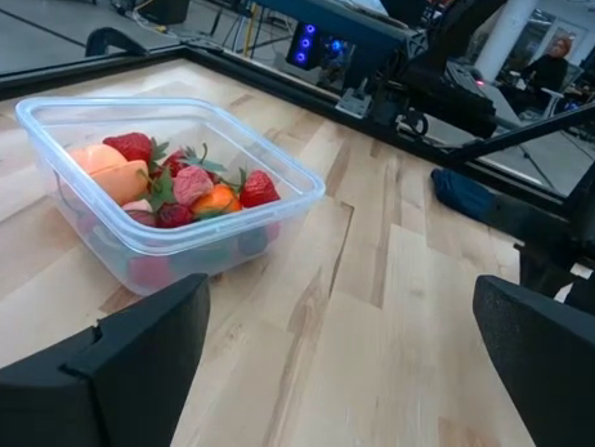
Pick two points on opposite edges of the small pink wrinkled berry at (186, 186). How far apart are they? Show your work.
Real size ≈ 2.9 cm
Edges: (174, 195), (206, 173)
Size in pixels = √((206 − 174)² + (195 − 173)²) = 39 px
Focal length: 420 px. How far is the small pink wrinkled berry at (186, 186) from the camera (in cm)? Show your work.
Distance = focal length × real size ÷ size in pixels = 420 × 2.9 ÷ 39 = 31.2 cm
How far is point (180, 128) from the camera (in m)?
0.389
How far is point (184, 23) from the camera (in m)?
3.209
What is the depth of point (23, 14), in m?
2.540
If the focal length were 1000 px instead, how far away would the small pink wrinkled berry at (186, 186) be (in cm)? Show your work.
Distance = focal length × real size ÷ size in pixels = 1000 × 2.9 ÷ 39 = 74.4 cm
